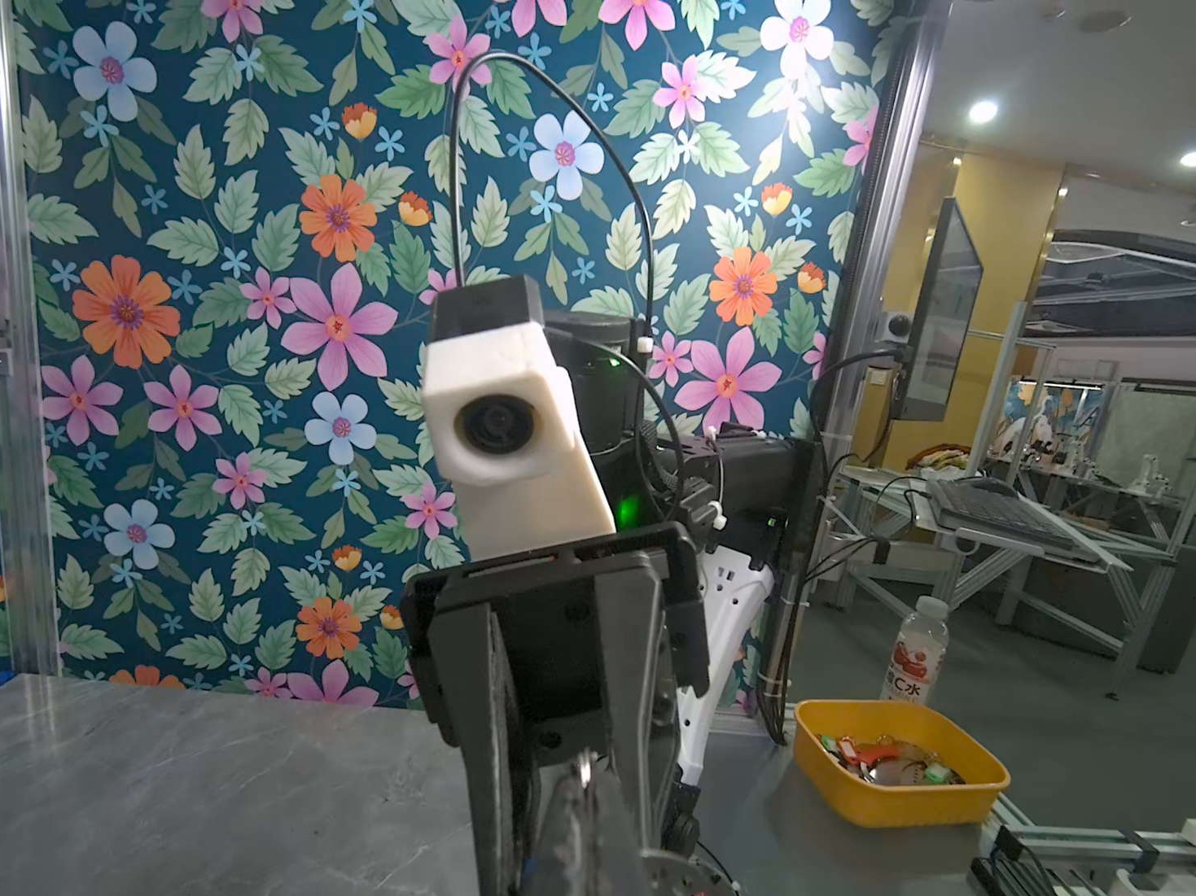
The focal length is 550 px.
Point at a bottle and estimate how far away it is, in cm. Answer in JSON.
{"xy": [923, 632], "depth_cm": 83.7}
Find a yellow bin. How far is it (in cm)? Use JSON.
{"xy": [869, 805], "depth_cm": 63.4}
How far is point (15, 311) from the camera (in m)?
0.640
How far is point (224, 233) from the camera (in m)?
0.652
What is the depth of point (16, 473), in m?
0.674
